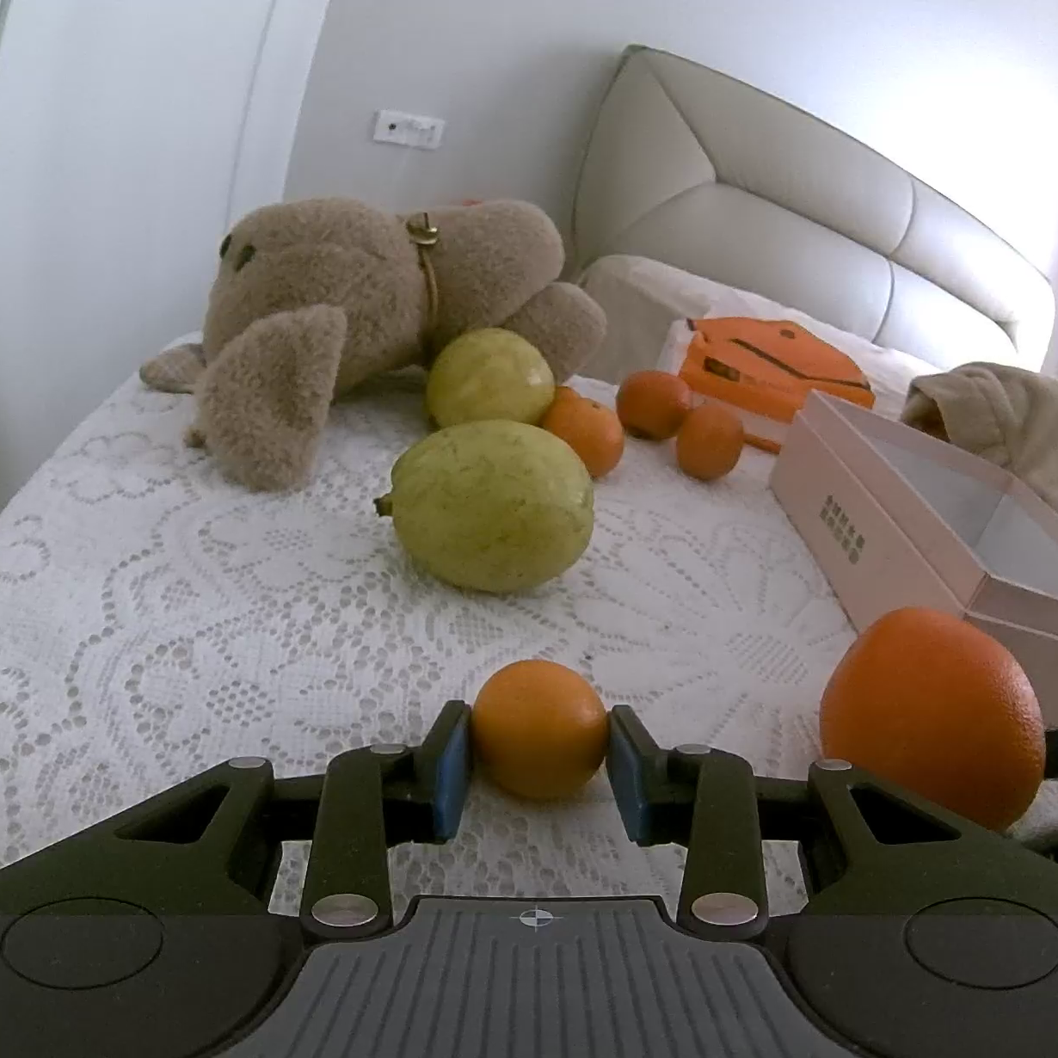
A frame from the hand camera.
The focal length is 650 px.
A tray lid slides in from the camera's right side. Which is hidden first: the brown plush toy or the bigger yellow-green fruit at (x=490, y=502)?
(A) the brown plush toy (B) the bigger yellow-green fruit
(B)
Would lifting the brown plush toy straight up in the picture leave it on the left side of the image?
(A) no (B) yes
(B)
Turn the image a quarter turn anticlockwise: which of the brown plush toy or the bigger yellow-green fruit at (x=490, y=502) is then nearer the right-hand edge?
(A) the bigger yellow-green fruit (B) the brown plush toy
(A)
